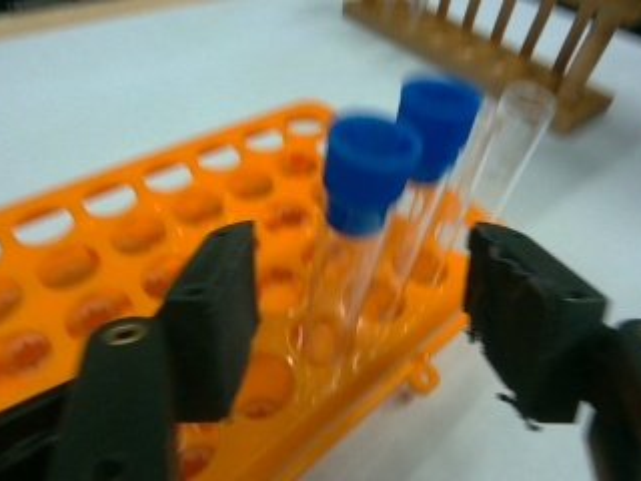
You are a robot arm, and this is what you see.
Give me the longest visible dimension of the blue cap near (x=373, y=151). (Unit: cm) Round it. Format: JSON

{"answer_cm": 2}

